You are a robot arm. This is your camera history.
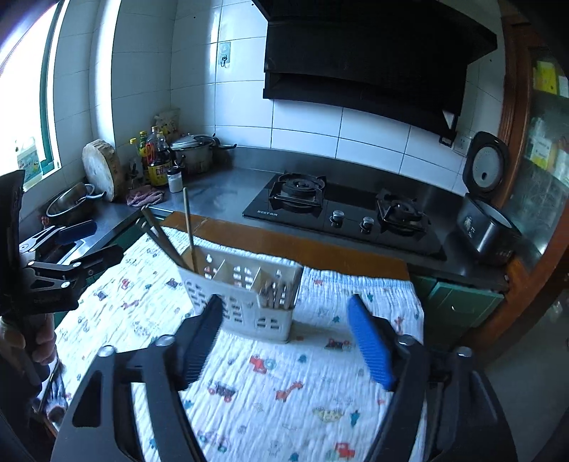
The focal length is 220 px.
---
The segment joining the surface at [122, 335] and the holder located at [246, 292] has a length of 307 mm.
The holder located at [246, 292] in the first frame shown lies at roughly 289 mm from the camera.
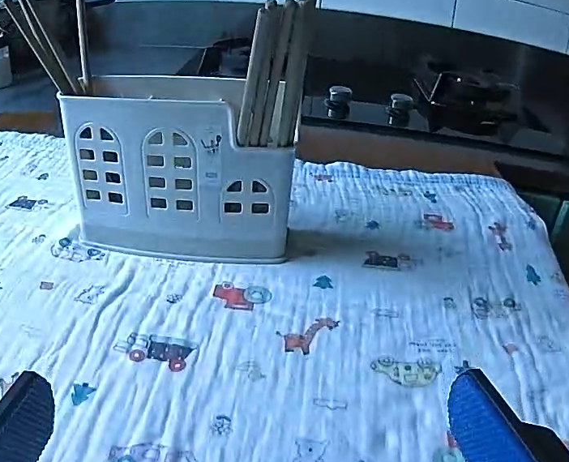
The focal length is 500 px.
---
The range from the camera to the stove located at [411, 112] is 887 mm.
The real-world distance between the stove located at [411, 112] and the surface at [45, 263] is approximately 702 mm.
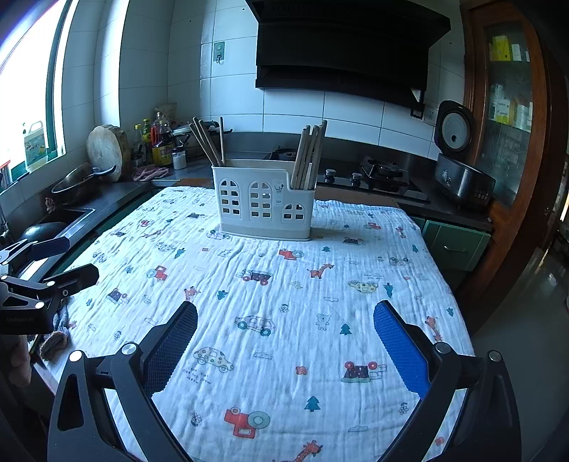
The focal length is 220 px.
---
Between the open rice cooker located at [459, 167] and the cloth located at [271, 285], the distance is 952 mm.
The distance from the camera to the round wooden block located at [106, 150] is 694 mm.
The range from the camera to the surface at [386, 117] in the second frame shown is 842 mm.
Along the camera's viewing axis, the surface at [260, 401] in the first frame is 277 mm out.
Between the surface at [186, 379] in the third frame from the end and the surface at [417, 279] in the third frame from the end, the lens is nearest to the surface at [186, 379] in the third frame from the end.
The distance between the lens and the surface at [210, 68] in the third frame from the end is 839 mm.
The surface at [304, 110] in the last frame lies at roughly 1040 mm from the camera.
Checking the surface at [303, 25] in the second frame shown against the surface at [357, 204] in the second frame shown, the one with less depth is the surface at [303, 25] in the second frame shown.
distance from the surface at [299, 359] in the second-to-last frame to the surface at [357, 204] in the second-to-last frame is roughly 238 mm
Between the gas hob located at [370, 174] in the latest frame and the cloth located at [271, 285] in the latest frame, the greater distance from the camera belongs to the gas hob.
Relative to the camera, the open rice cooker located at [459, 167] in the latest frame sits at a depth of 689 mm.
